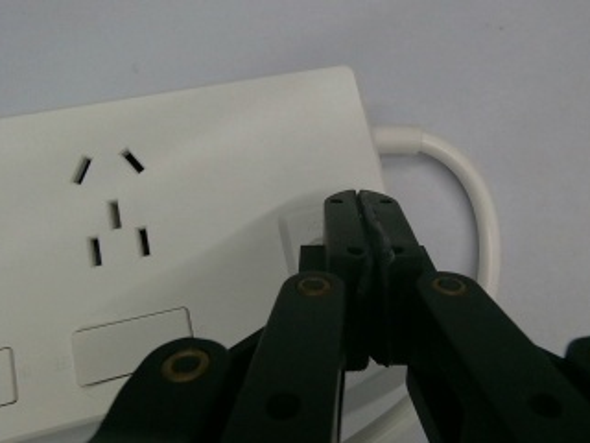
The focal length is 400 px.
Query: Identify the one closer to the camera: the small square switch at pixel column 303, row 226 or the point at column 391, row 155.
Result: small square switch at pixel column 303, row 226
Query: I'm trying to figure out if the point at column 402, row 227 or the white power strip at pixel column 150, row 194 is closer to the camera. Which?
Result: point at column 402, row 227
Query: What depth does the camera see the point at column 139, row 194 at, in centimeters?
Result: 11.7
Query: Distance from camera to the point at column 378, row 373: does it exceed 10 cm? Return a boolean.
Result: True
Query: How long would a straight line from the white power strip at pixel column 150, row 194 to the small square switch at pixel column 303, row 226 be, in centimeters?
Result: 4.4
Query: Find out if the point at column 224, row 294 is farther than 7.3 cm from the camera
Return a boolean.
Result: True
